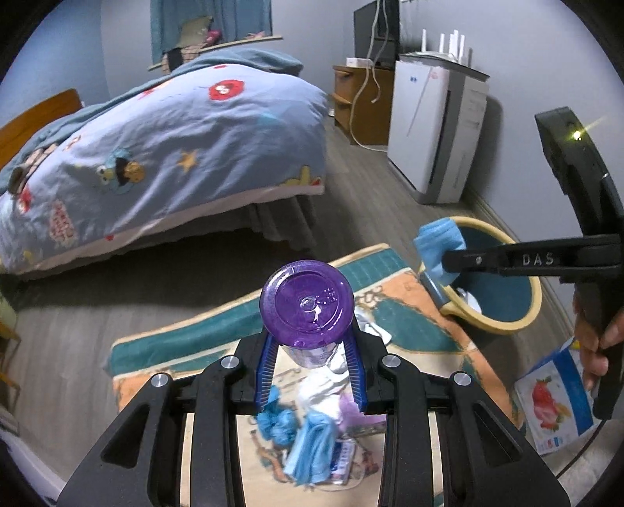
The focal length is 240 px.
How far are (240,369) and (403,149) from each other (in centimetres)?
108.7

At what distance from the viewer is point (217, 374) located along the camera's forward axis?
6.8 cm

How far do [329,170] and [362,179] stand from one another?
0.169 meters

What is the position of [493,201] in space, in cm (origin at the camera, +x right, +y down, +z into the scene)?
(73.7, -23.1, 75.2)

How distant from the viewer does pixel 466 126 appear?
0.647 metres

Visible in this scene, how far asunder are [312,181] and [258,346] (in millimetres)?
385

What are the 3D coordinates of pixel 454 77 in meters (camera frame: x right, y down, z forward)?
(0.466, -0.589, 0.512)

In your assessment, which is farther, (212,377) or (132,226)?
(132,226)

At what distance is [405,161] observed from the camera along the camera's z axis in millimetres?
944

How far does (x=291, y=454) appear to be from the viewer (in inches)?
7.24

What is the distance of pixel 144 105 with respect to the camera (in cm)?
37.6

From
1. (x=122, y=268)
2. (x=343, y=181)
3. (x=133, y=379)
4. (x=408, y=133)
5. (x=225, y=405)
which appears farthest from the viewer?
(x=343, y=181)

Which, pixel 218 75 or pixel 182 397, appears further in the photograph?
pixel 218 75

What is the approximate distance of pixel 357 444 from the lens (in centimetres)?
20.8

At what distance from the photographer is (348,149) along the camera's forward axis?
1.284 meters

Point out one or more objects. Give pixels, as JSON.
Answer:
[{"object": "purple bottle", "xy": [307, 302]}]

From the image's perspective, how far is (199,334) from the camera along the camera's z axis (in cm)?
29.5

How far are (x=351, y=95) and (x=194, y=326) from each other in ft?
4.461
